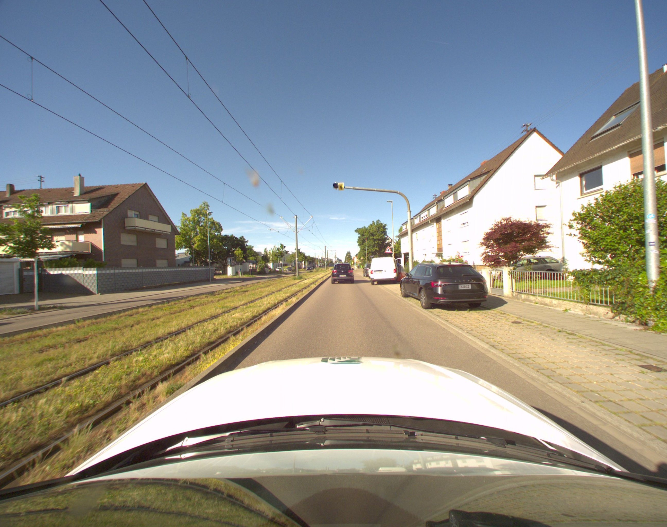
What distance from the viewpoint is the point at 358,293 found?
499 inches

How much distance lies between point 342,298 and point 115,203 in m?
29.1

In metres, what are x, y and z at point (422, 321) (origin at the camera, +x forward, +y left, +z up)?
(6.54, -2.21, -1.54)

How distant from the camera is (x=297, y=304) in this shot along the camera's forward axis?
9511mm

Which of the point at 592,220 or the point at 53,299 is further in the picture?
the point at 53,299

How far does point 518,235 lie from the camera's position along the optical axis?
11780 millimetres

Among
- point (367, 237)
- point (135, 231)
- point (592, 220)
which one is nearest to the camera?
point (592, 220)

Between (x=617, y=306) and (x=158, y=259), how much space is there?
128ft

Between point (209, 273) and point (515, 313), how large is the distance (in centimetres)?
3231

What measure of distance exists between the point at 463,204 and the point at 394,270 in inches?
494

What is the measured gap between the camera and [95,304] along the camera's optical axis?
1243 cm

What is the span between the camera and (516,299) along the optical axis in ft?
28.4

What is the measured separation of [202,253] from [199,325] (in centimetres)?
4673

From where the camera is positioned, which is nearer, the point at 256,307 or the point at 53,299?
the point at 256,307

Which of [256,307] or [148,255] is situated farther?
[148,255]

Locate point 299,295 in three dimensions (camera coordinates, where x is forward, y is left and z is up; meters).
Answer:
(12.62, 1.94, -1.65)

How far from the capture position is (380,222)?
64.3m

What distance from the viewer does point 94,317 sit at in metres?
8.37

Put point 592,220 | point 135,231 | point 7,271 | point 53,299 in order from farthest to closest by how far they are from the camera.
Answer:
point 135,231, point 7,271, point 53,299, point 592,220

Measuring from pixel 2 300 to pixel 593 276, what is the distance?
26108 millimetres

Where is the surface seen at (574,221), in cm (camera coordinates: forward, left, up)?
(633, -600, 102)

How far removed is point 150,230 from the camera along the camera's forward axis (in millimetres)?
28966

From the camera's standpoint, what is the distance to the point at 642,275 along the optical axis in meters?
4.89
